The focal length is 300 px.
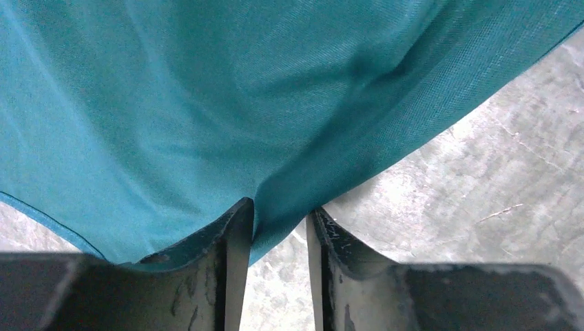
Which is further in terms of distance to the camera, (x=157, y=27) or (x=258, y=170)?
(x=258, y=170)

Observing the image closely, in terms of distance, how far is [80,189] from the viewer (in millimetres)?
186

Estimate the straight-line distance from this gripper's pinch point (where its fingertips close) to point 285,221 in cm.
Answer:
1.1

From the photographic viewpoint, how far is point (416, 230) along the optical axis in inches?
5.70

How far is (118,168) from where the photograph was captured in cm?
16.8

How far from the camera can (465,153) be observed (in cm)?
12.2

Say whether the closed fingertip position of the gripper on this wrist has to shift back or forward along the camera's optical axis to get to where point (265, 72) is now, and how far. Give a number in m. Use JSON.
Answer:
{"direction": "back", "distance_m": 0.026}

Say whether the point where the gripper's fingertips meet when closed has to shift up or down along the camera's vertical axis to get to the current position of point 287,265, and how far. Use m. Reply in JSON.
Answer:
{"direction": "down", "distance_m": 0.041}

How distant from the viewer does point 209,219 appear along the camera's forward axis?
0.17m

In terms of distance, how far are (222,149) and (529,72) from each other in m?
0.13

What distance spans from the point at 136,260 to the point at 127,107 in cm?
11.3

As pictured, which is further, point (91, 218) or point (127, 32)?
point (91, 218)

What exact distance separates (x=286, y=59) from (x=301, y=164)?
4.7 cm

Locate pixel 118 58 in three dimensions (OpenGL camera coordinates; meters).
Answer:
(-0.080, 0.050, -0.137)

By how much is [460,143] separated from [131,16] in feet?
0.48

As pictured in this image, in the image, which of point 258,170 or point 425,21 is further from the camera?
point 258,170

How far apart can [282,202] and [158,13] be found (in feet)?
0.32

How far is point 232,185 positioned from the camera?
15.7cm

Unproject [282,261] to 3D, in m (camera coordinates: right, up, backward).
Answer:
(-0.005, -0.056, -0.176)

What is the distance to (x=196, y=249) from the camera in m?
0.08

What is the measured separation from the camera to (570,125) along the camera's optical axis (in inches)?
4.26

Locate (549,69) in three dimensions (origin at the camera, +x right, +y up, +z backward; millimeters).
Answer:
(89, 34, -102)

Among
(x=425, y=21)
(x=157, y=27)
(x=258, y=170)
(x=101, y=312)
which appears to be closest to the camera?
(x=101, y=312)

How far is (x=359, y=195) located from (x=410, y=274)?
112 millimetres

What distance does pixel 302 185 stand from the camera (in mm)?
141

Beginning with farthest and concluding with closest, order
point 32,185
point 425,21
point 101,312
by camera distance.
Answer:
point 32,185 > point 425,21 > point 101,312

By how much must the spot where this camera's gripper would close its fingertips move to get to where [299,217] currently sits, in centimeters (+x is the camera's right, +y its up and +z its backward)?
(1.0, -0.8, 0.0)
